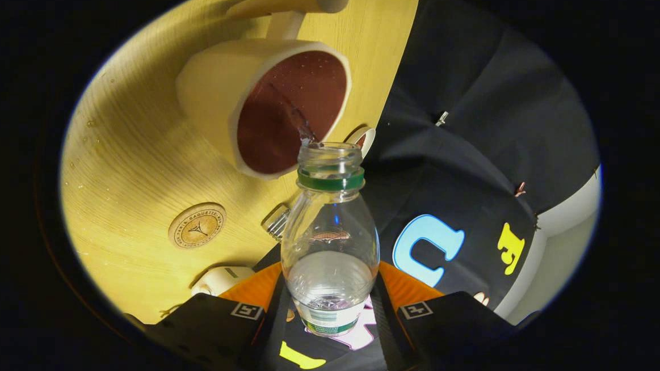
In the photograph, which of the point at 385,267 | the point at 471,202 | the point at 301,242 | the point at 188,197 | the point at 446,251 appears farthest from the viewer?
the point at 471,202

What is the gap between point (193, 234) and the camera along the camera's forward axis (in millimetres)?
194

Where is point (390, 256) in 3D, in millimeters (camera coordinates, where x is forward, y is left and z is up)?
(582, -211, -285)

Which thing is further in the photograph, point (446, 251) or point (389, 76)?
point (446, 251)

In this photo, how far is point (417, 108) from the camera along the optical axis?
80.2 cm

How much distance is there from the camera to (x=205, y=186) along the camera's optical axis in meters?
0.177

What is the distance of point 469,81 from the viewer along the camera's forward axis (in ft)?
1.924

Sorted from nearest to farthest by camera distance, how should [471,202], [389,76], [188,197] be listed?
[188,197], [389,76], [471,202]

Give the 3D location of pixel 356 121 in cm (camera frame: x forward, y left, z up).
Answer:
(47.1, -7.0, 19.9)

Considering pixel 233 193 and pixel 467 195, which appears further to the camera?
pixel 467 195

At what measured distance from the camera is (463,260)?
0.568m

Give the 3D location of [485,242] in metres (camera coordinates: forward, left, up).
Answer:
(0.596, -0.721, -0.304)

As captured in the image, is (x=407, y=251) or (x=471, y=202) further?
(x=471, y=202)

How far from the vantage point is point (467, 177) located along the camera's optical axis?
29.32 inches

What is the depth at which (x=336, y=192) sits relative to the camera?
0.284 ft

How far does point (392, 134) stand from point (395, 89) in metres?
0.293

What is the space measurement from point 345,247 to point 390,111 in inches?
36.90

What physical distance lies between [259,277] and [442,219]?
2.439 feet

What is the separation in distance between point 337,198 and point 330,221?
0.54 inches

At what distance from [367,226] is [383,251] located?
574mm

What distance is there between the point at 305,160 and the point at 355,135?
0.454m

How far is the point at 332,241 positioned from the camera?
8.9cm

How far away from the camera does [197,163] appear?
0.147 metres
